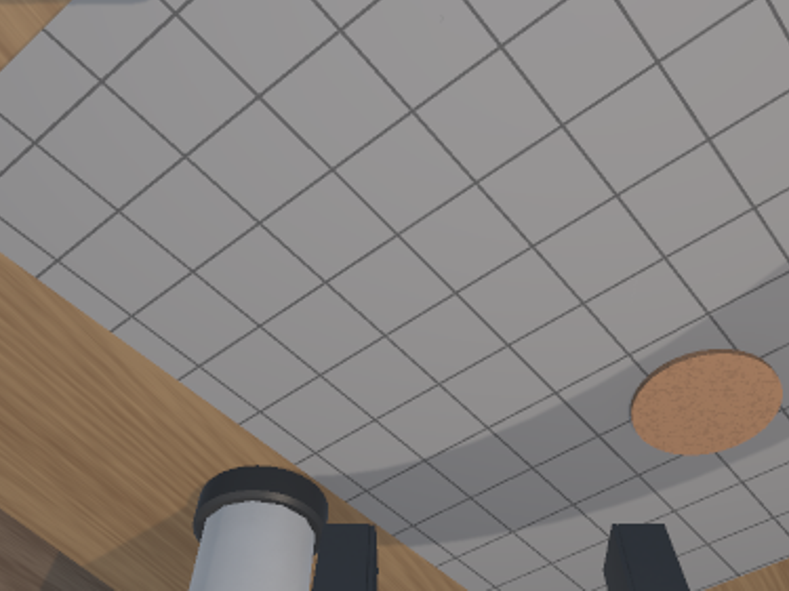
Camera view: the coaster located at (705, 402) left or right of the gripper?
Right.

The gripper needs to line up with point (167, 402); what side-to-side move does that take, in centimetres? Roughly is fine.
16 cm left.

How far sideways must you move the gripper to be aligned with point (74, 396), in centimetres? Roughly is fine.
Roughly 22 cm left for point (74, 396).

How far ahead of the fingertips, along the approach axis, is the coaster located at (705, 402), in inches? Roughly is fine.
The coaster located at (705, 402) is 10 in ahead.

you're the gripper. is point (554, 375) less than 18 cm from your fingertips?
No

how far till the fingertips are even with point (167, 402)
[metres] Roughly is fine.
Estimated 0.27 m.

